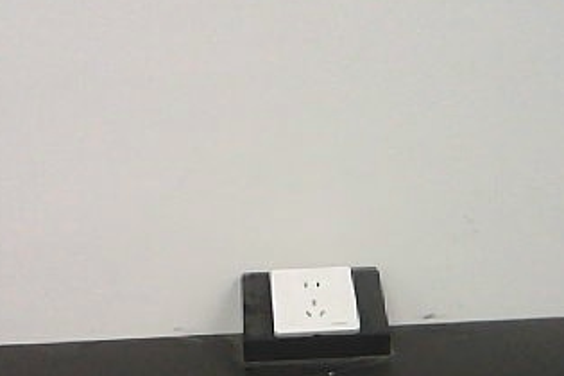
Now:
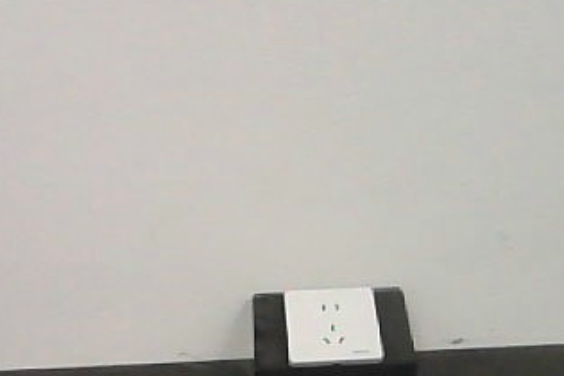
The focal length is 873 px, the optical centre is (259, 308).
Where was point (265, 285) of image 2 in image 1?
[253, 264]
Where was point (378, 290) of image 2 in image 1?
[356, 269]
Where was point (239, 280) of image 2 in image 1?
[228, 258]
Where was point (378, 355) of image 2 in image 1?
[355, 326]
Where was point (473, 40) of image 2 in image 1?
[440, 42]
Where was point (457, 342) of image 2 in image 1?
[428, 317]
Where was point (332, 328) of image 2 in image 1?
[313, 303]
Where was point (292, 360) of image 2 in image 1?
[277, 332]
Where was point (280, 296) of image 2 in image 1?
[266, 275]
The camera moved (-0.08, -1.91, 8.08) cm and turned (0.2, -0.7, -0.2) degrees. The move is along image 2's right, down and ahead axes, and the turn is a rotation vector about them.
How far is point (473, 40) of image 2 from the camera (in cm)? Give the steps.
Same point in image 1: (440, 42)
Lens distortion: small
Corrected for the turn = (440, 42) rotated by (-0.2, 0.7, 0.2) degrees = (452, 45)
Parallax in x = 452 − 473 = -21 px
Pixels from centre = 452 − 259 = 193 px
Depth = (focal length × move right − pixels from centre × move ahead) ÷ parallax = (873 × (-0.08) − 193 × 8.08) ÷ (-21) = (-69.84 − 1559.44) ÷ (-21) = -1629.28 ÷ (-21) = 77.6 cm
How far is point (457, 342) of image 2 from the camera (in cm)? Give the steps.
Same point in image 1: (428, 317)
Lens distortion: small
Corrected for the turn = (428, 317) rotated by (-0.2, 0.7, 0.2) degrees = (439, 321)
Parallax in y = 321 − 342 = -21 px
Pixels from centre = 321 − 308 = 13 px
Depth = (focal length × move down − pixels from centre × move ahead) ÷ parallax = (873 × (-1.91) − 13 × 8.08) ÷ (-21) = (-1667.43 − 105.04) ÷ (-21) = -1772.47 ÷ (-21) = 84.4 cm
